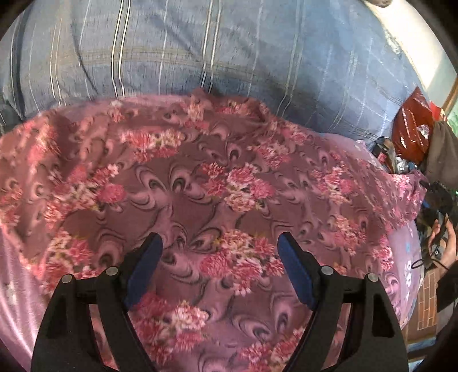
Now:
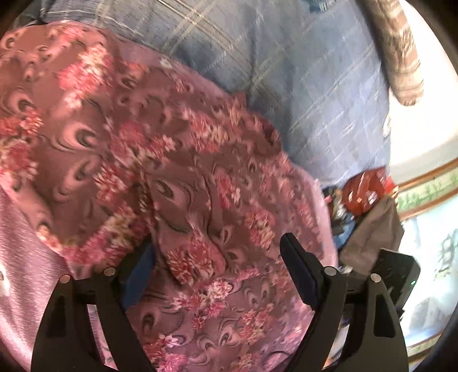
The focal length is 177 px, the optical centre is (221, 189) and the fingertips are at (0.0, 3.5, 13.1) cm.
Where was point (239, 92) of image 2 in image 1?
[196, 88]
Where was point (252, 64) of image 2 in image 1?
[193, 55]
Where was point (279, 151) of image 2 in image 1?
[278, 123]
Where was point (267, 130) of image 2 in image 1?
[253, 109]
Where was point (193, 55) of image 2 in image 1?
[138, 83]
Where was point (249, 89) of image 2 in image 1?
[209, 79]
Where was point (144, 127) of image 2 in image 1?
[88, 165]
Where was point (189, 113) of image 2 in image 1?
[126, 135]
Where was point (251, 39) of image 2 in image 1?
[175, 36]
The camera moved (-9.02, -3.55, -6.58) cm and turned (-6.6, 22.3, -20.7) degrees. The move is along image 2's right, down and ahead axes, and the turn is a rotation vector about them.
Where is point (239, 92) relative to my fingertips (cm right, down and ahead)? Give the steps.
Match in image 1: (196, 88)
Lens distortion: large, but it mostly cancels out here
With the camera's turn undone = (196, 88) rotated by (6.6, -22.3, 20.7) degrees = (166, 30)
Parallax in x = 166 - 239 = -73 px
Pixels from centre = 166 - 221 = -55 px
Depth = (focal length × move right - pixels from centre × move ahead) / parallax = (177 × (-9.02) - (-55) × (-6.58)) / (-73) = (-1596.54 - 361.9) / (-73) = -1958.44 / (-73) = 26.8 cm
Right of the camera ≈ 3.0 cm
Down from the camera ≈ -16.5 cm
Offset = (right, down, depth) - fingertips = (3.0, -16.5, 26.8) - (0.0, 3.5, 13.1) = (3.0, -20.0, 13.7) cm
Would closing now pinch that exact spot? no
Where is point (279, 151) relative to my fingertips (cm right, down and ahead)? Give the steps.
Match in image 1: (278, 123)
Lens distortion: small
With the camera's turn undone = (278, 123) rotated by (6.6, -22.3, 20.7) degrees = (232, 117)
Parallax in x = 232 - 279 = -47 px
Pixels from centre = 232 - 221 = 11 px
Depth = (focal length × move right - pixels from centre × move ahead) / parallax = (177 × (-9.02) - 11 × (-6.58)) / (-47) = (-1596.54 - (-72.38)) / (-47) = -1524.16 / (-47) = 32.4 cm
Right of the camera ≈ 11.2 cm
Down from the camera ≈ -7.5 cm
Offset = (right, down, depth) - fingertips = (11.2, -7.5, 32.4) - (0.0, 3.5, 13.1) = (11.2, -11.0, 19.3) cm
Would closing now pinch that exact spot? no
